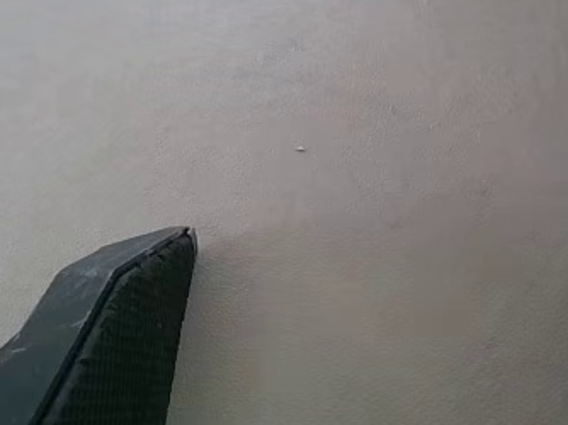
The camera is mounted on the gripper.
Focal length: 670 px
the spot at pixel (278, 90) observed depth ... 4.8 inches
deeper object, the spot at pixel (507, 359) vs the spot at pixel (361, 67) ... The spot at pixel (361, 67)
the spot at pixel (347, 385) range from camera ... 3.6 inches
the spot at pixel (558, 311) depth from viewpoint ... 3.7 inches
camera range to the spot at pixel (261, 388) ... 3.7 inches
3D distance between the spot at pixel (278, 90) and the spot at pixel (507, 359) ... 2.5 inches
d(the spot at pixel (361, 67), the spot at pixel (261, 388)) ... 2.4 inches
